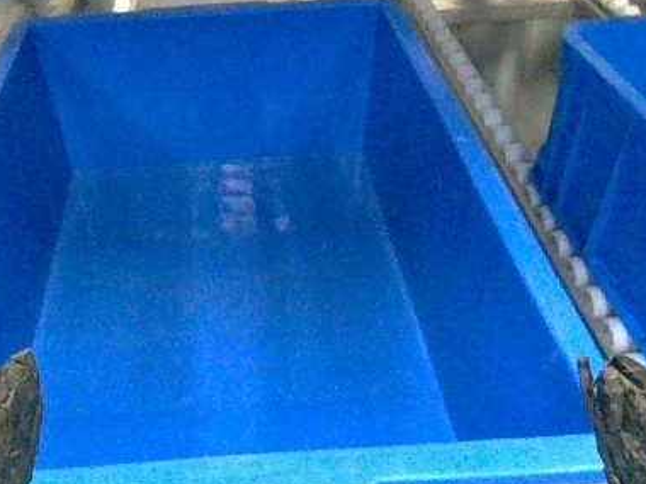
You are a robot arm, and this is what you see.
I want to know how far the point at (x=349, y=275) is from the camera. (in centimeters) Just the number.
62.2
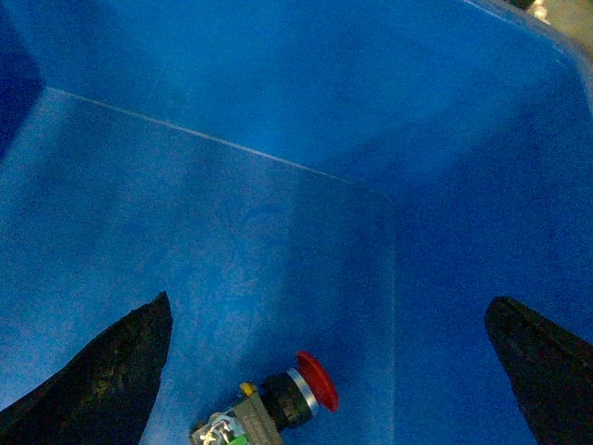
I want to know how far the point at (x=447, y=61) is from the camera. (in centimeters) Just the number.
20.1
